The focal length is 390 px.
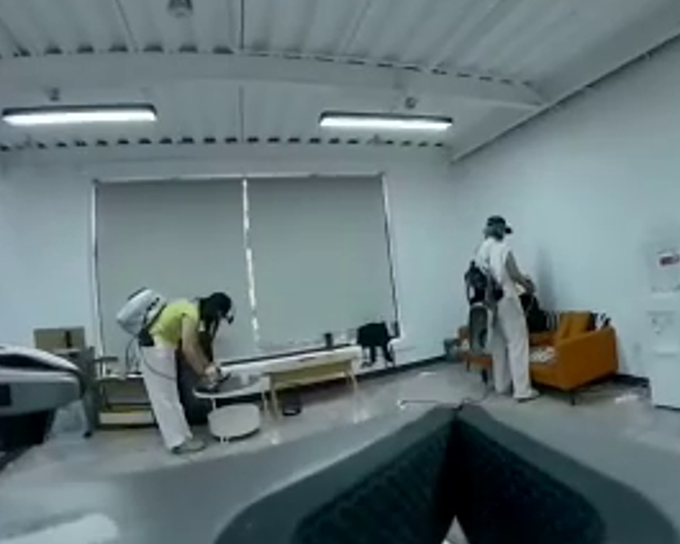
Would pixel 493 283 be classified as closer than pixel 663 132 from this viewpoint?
No

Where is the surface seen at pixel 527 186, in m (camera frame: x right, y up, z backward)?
(2.076, 0.951, -3.911)

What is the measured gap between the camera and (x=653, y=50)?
83.39 inches

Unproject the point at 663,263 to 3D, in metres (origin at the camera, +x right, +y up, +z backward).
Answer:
(2.315, -0.002, -2.184)

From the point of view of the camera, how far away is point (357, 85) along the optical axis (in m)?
2.86

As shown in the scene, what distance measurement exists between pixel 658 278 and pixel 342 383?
12.470 feet

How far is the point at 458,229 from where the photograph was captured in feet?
17.61

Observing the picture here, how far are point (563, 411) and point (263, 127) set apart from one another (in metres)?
4.16

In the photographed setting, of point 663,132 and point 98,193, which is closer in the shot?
point 663,132

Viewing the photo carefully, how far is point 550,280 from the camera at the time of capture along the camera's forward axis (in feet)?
12.43

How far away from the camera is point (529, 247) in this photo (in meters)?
4.04

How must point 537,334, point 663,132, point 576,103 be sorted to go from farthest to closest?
1. point 537,334
2. point 576,103
3. point 663,132

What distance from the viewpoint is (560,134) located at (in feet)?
10.89

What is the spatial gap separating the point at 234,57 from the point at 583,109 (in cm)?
312.4

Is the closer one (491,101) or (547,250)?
(491,101)

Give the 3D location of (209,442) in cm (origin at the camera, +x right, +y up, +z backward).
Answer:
(-119.5, -150.4, -345.6)

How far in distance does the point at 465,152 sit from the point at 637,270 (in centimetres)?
290.7

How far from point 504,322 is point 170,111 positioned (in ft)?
12.39

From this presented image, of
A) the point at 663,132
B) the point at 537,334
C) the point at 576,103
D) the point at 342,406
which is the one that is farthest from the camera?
the point at 342,406

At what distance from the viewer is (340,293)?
5129 millimetres

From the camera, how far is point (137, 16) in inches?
84.77

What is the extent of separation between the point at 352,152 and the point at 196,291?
2627 millimetres

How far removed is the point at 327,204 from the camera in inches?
200.98
